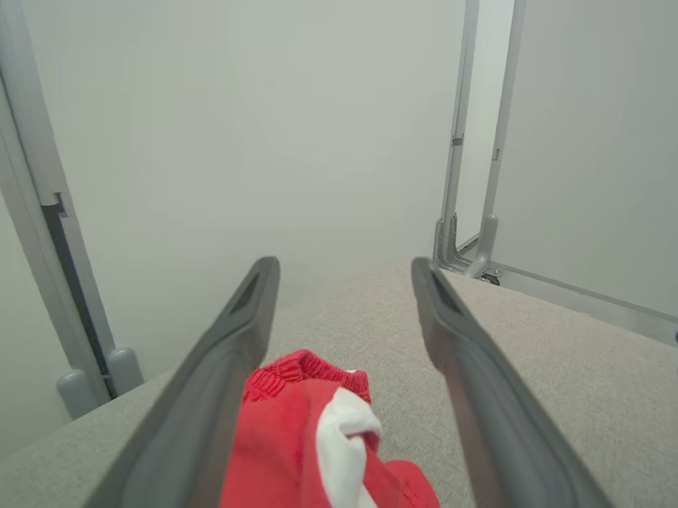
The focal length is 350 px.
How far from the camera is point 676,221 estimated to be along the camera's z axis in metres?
0.668

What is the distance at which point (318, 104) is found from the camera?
2.165 ft

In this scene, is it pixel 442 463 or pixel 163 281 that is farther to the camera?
pixel 163 281

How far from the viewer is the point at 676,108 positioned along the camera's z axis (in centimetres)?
61.0

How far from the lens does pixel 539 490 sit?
0.155ft

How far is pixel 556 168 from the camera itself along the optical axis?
2.599ft

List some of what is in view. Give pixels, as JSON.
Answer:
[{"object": "garment", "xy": [299, 438]}]

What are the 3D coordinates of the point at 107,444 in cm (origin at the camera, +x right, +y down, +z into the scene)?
(-16.7, 13.8, 25.2)

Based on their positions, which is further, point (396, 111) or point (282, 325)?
point (396, 111)

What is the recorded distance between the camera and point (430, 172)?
99.2 centimetres

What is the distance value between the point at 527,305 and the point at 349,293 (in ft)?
0.718

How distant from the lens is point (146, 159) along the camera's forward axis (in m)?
0.493

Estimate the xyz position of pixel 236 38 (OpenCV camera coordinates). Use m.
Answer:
(-0.155, -0.329, 0.517)

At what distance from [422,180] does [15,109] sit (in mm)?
866

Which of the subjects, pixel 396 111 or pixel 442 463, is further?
pixel 396 111

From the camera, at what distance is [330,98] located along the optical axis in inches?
26.53

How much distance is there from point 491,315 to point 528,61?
0.687m

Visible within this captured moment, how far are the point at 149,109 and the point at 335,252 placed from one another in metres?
0.482
